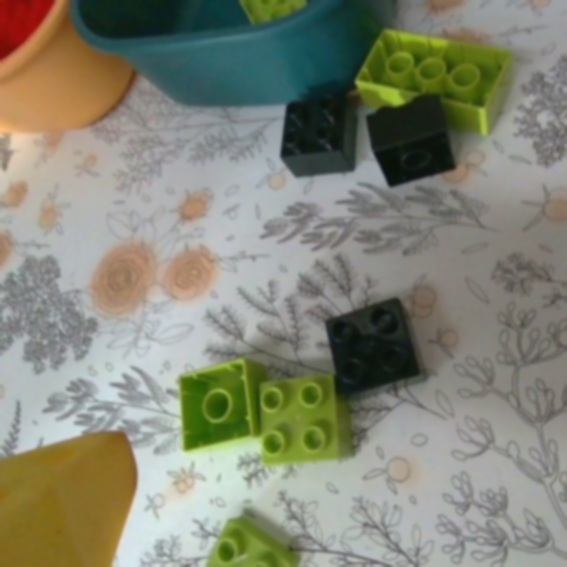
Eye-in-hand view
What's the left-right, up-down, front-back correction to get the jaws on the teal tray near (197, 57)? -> 6.9 centimetres to the left, 6.6 centimetres up, 16.9 centimetres forward
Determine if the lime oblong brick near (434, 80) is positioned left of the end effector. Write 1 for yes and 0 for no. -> 0
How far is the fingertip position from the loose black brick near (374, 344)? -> approximately 9.4 centimetres
